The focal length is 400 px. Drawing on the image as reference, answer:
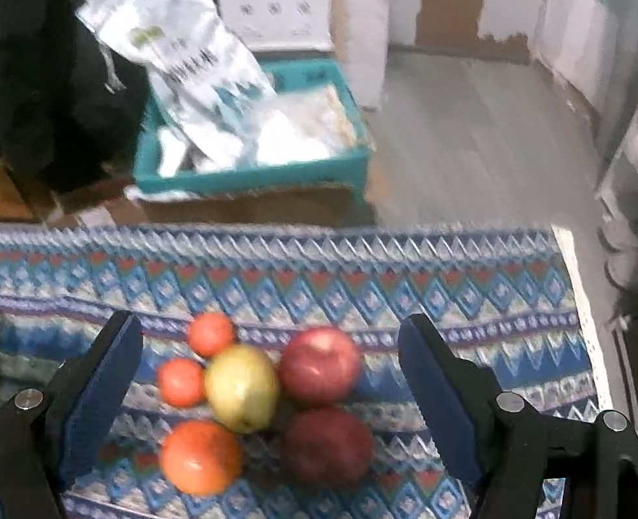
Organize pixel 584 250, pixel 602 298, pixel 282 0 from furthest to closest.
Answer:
pixel 584 250
pixel 602 298
pixel 282 0

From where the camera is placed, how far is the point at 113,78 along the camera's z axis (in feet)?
1.670

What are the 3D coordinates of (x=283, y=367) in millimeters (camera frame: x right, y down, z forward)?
(-28, 91, 332)

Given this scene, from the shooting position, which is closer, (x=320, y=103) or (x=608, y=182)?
(x=320, y=103)

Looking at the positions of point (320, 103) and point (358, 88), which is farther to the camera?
point (358, 88)

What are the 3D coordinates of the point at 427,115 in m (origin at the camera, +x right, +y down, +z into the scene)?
(0.369, -0.465, 1.246)

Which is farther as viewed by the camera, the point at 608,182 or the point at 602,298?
the point at 608,182

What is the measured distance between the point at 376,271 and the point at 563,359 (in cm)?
22.8

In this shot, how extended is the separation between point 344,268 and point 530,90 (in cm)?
145.6

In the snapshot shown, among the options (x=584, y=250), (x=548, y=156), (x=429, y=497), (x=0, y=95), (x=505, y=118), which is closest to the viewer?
(x=429, y=497)

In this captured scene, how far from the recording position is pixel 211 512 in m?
0.293

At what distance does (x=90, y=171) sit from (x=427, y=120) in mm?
1021

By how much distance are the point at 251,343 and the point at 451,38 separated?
161.6 centimetres

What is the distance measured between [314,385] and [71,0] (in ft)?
2.119

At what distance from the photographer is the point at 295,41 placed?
2.302 ft

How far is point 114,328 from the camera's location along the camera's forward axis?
97 mm

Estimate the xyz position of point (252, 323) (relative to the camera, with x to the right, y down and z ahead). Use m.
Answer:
(-0.067, 0.066, 0.408)

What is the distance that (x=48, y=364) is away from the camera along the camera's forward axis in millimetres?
336

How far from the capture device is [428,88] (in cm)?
135.3

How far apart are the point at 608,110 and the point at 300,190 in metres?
1.218

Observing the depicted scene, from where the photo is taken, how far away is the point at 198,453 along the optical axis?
0.917 ft

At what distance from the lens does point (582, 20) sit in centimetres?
115.5

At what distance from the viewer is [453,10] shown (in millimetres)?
1369
